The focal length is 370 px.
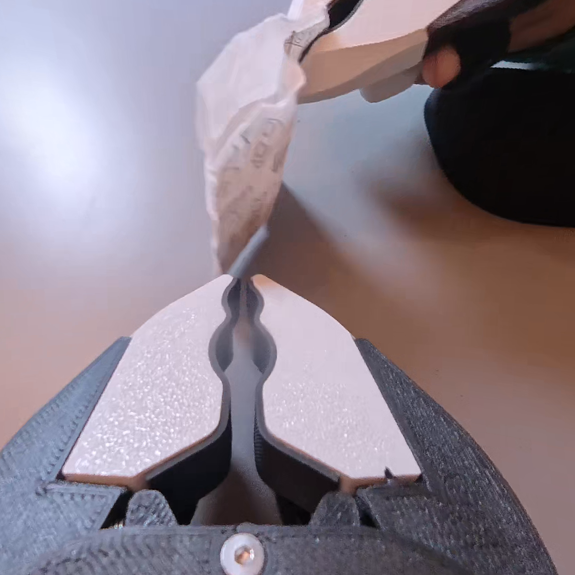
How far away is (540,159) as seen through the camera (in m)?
0.239

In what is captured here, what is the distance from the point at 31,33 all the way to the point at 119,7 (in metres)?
0.067

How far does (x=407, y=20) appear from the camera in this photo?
0.472ft

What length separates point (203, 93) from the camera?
0.366 ft

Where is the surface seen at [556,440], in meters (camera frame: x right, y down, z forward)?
(0.115, 0.068, 0.174)

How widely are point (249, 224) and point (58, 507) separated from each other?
100 mm

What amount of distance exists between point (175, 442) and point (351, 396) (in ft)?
0.124

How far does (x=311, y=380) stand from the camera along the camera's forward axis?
8.4 cm

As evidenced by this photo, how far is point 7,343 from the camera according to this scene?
0.142 meters

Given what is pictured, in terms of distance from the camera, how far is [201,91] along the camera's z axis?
11.2 centimetres

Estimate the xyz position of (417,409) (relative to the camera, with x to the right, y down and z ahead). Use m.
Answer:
(0.026, 0.026, 0.079)

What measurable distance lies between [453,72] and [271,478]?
0.560 feet

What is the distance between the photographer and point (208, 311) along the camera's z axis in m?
0.104

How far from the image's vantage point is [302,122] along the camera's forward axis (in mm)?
247

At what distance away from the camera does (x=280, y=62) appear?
0.119 meters

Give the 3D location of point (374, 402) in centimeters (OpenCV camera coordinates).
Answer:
(1.8, 2.5, 8.0)

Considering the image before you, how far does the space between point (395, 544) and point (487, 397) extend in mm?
146
